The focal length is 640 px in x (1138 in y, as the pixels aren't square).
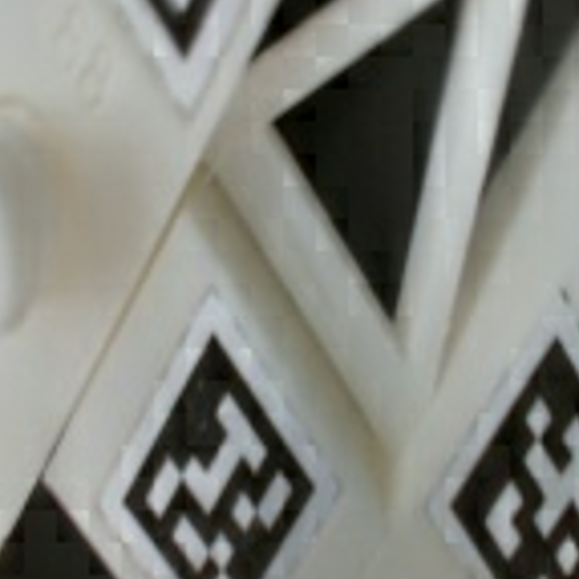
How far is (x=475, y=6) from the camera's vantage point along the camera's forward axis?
9.5cm

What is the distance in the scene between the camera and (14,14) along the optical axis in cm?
8.1

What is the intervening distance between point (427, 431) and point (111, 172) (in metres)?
0.051

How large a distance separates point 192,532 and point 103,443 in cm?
1.5

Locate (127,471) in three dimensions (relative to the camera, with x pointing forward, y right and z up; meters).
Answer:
(0.093, -0.024, -0.015)

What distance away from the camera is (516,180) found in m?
0.105

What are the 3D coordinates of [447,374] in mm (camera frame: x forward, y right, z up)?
(99, 24, -7)

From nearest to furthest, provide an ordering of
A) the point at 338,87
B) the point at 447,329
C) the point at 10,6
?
1. the point at 10,6
2. the point at 447,329
3. the point at 338,87

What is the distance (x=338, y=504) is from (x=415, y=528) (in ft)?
0.040

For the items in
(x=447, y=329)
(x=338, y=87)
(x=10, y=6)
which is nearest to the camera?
(x=10, y=6)

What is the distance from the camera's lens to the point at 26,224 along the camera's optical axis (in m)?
0.073

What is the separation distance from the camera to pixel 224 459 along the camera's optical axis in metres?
0.093

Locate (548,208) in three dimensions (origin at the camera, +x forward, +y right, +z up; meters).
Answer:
(0.096, 0.039, 0.007)

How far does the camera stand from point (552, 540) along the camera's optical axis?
0.317 feet

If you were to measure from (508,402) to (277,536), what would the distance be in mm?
36

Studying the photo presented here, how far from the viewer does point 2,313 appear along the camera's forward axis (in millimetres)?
72

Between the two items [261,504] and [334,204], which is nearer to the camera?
[261,504]

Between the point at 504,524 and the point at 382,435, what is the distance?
2.0cm

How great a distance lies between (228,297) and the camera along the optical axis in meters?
0.090

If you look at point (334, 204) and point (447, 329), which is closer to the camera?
point (447, 329)

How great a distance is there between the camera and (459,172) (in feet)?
0.319

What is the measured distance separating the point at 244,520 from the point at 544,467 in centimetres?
4.5

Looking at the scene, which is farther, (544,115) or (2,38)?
(544,115)
